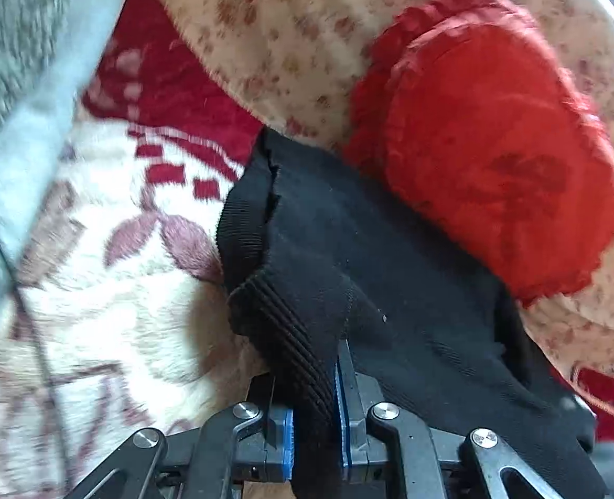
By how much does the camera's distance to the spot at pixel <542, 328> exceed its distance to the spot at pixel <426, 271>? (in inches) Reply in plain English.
The distance from the camera to the spot at pixel <542, 328> exceeds that to the spot at pixel <426, 271> by 8.9 inches.
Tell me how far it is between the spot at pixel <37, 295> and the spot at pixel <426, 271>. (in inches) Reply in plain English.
Measured in 3D, the distance from the spot at pixel <37, 295> to the spot at pixel <426, 271> is 10.1 inches.
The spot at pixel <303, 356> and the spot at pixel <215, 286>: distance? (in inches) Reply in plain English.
The estimated distance from the spot at pixel <215, 286> to the spot at pixel <303, 356> is 4.0 inches.
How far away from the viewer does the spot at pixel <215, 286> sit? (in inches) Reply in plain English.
The spot at pixel <215, 286> is at a depth of 7.0 inches.
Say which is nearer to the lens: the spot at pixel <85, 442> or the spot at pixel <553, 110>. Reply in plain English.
Out of the spot at pixel <85, 442> and the spot at pixel <553, 110>, closest to the camera is the spot at pixel <85, 442>.
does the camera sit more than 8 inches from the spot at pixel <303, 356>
No.
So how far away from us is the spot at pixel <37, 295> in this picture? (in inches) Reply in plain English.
The spot at pixel <37, 295> has a depth from the camera of 4.8 inches.
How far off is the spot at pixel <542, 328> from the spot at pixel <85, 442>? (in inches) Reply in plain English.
The distance of the spot at pixel <85, 442> from the spot at pixel <542, 328> is about 25.4 inches.
